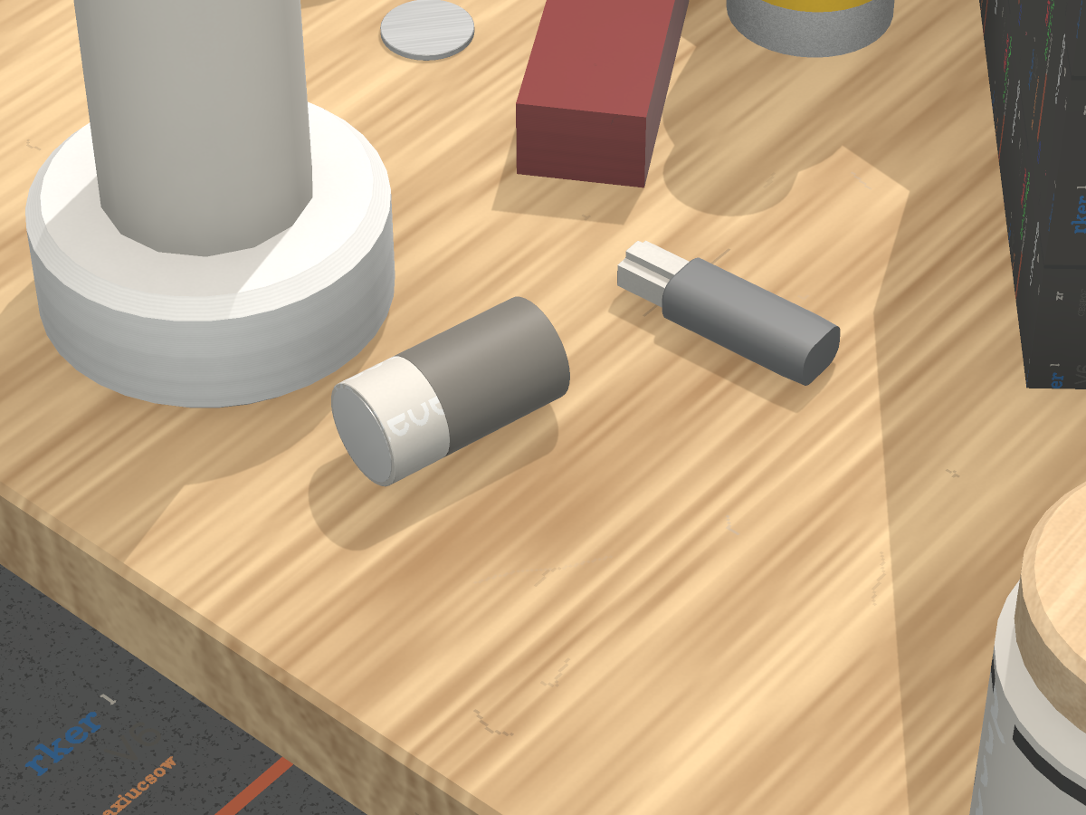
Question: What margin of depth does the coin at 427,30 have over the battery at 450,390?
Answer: Roughly 13.4 cm

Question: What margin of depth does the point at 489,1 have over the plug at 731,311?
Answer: Roughly 11.2 cm

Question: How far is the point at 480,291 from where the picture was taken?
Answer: Roughly 75.2 cm

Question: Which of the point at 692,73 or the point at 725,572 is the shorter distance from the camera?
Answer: The point at 725,572

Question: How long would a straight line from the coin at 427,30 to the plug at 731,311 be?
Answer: Roughly 14.7 cm

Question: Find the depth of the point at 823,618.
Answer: Roughly 67.2 cm

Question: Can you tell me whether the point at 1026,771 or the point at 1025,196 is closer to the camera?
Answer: The point at 1026,771

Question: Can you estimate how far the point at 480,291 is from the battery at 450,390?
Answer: Roughly 6.5 cm

